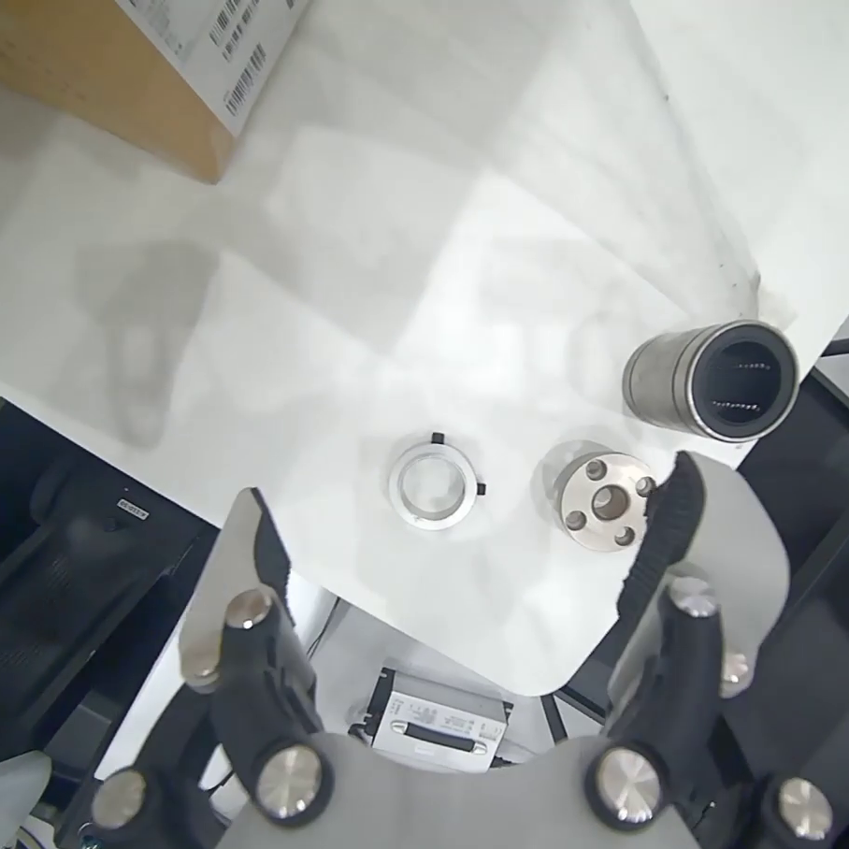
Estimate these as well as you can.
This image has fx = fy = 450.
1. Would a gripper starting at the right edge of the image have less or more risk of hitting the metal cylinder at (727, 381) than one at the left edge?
more
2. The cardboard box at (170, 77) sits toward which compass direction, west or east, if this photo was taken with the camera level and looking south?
east
